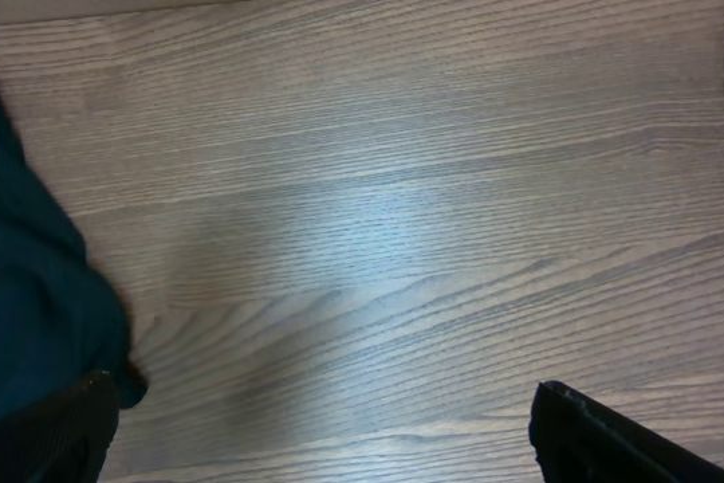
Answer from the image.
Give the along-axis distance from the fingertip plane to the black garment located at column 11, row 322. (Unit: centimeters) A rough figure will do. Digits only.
18
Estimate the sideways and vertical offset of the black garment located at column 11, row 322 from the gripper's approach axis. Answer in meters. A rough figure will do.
left by 0.23 and down by 0.12
